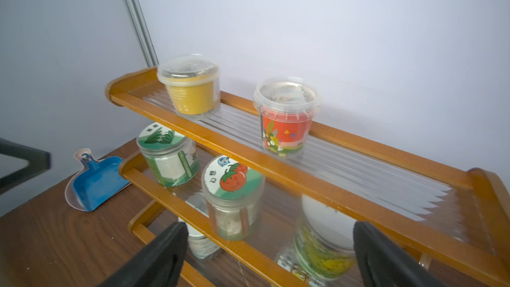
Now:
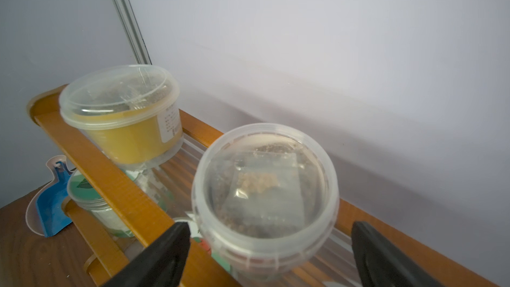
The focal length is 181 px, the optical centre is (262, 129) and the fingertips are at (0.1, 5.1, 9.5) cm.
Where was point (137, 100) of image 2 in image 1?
[201, 71]
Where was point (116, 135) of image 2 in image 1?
[192, 91]
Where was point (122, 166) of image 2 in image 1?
[187, 117]
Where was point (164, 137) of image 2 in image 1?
[214, 97]
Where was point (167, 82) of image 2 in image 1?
[215, 64]
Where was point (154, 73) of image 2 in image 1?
[204, 58]
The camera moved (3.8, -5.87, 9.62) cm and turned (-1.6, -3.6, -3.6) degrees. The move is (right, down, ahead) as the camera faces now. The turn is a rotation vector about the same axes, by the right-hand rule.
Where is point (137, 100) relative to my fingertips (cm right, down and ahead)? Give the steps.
Match in image 1: (201, 71)
Lens distortion: small
Without the rotation = (201, 71) rotated by (1.6, 3.6, 3.6) degrees = (217, 63)
Parallax in x = 217 - 137 = 80 px
Pixels from centre = 217 - 262 = -45 px
Depth = (focal length * move right - pixels from centre * move ahead) / parallax = (181 * 3.8 - (-45) * 9.62) / 80 = (687.8 - (-432.9)) / 80 = 1120.7 / 80 = 14.0 cm
Right of the camera = (x - centre x) * depth / focal length = (137 - 262) * 14.0 / 181 = -9.7 cm
Down from the camera = (y - centre y) * depth / focal length = (100 - 129) * 14.0 / 181 = -2.2 cm
Offset = (right, down, depth) - fingertips = (-9.7, -2.2, 14.0) - (0.1, 5.1, 9.5) = (-9.8, -7.3, 4.5) cm
Between the fingers? no
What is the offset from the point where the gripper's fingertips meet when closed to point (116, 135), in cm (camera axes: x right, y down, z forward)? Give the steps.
Match in image 1: (192, 91)
Lens distortion: small
Without the rotation = (192, 91) rotated by (1.6, 3.6, 3.6) degrees = (207, 83)
Parallax in x = 207 - 116 = 91 px
Pixels from centre = 207 - 262 = -55 px
Depth = (focal length * move right - pixels from centre * move ahead) / parallax = (181 * 3.8 - (-55) * 9.62) / 91 = (687.8 - (-529.1)) / 91 = 1216.9 / 91 = 13.4 cm
Right of the camera = (x - centre x) * depth / focal length = (116 - 262) * 13.4 / 181 = -10.8 cm
Down from the camera = (y - centre y) * depth / focal length = (135 - 129) * 13.4 / 181 = 0.4 cm
Offset = (right, down, depth) - fingertips = (-10.8, 0.4, 13.4) - (0.1, 5.1, 9.5) = (-10.9, -4.7, 3.9) cm
Between the fingers? no
